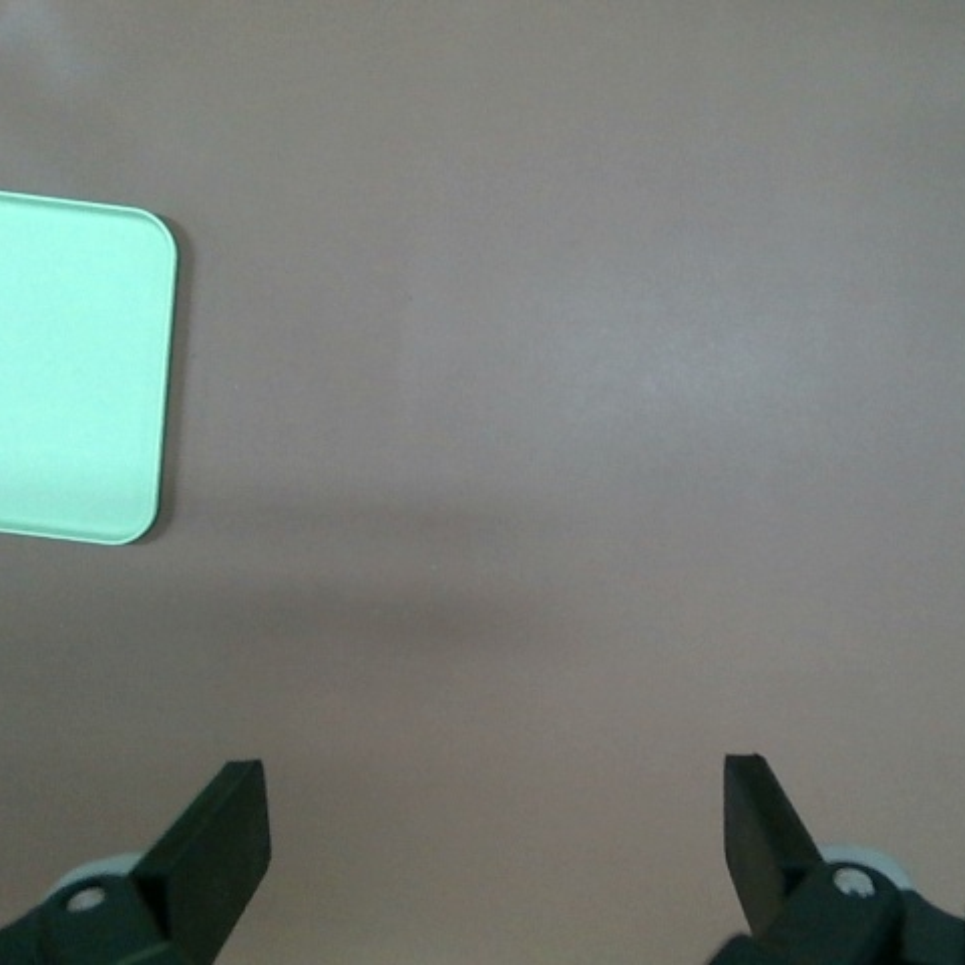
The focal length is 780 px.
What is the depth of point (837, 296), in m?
0.614
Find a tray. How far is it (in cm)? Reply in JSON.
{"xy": [35, 300], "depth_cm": 61.4}
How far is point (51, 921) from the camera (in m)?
0.100
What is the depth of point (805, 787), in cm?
65.1
